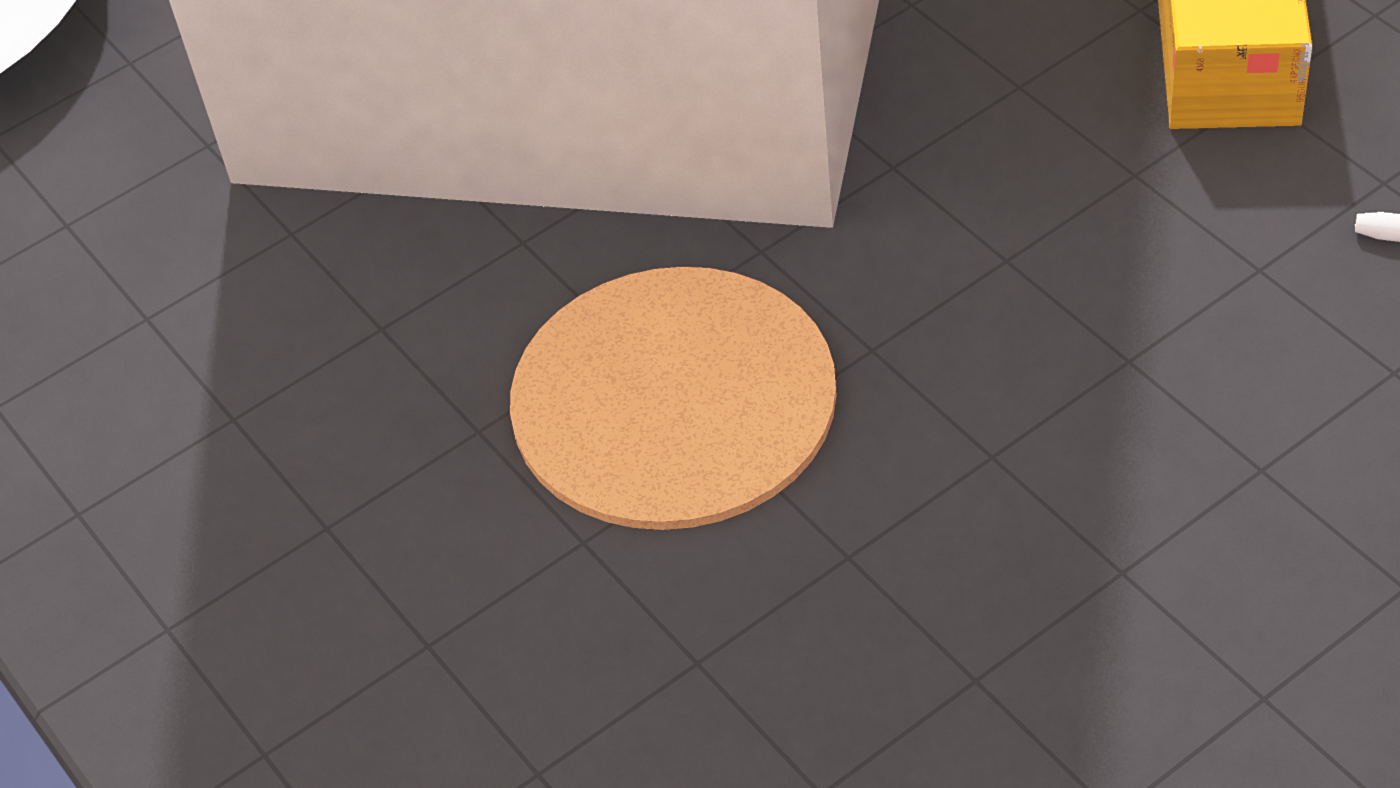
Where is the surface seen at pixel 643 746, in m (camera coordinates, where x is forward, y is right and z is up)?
(0.672, -0.015, -0.095)

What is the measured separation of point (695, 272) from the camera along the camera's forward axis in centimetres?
77.2

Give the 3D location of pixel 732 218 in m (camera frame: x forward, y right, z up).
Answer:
(0.790, 0.010, 0.055)

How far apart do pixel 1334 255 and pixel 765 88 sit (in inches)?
7.12

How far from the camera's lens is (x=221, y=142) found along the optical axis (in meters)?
0.806

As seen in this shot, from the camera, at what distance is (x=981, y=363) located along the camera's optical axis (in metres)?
0.745

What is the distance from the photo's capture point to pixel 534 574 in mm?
711

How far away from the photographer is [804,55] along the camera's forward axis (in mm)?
729

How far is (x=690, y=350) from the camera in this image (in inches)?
29.63

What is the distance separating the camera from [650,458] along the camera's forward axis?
2.389 feet

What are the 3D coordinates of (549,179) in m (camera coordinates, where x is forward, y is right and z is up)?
(0.791, -0.048, 0.068)

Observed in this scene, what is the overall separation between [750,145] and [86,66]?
25.2 cm

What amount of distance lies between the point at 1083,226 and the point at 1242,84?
0.222ft

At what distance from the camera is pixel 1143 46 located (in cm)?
82.3

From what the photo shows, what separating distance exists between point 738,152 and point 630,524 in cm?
12.6

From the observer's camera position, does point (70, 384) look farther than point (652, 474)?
Yes

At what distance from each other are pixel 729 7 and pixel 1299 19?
18.5 centimetres

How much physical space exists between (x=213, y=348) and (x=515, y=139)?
11.4 cm

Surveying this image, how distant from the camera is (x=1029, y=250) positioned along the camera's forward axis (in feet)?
2.530

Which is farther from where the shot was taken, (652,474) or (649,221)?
(649,221)
